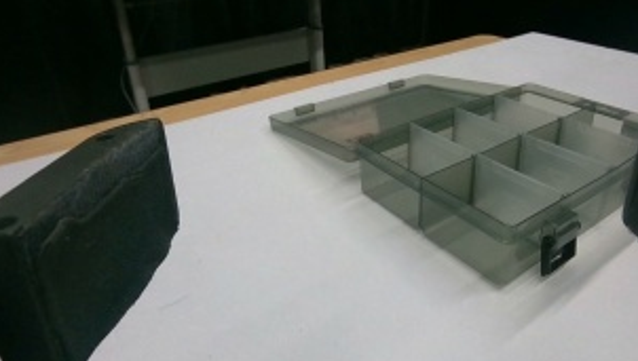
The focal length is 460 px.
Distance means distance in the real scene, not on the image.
Q1. For the log: distance between the spot at pixel (296, 260) and the spot at pixel (258, 338)?
A1. 5.7 cm

Q2. For the log: distance between the spot at pixel (480, 136) and the spot at pixel (372, 302)?
A2. 16.6 cm

Q3. For the log: distance between the spot at pixel (594, 110) and the spot at pixel (11, 70)?
A3. 170.8 cm

Q4. quick q: the spot at pixel (296, 260) farther from cam than the spot at pixel (11, 70)?
A4. Nope

Q5. How far away does the spot at pixel (258, 338) sit from the point where this was shot?
A5. 22.9 cm

Q6. distance from camera to the spot at pixel (372, 302)?
A6. 24.3 cm

Q7. Does the spot at pixel (480, 136) lie farther from the camera than the spot at pixel (66, 343)?
A7. Yep

Q8. Tell me the distance from the viewpoint to the spot at pixel (594, 110).
A8. 34.4 cm

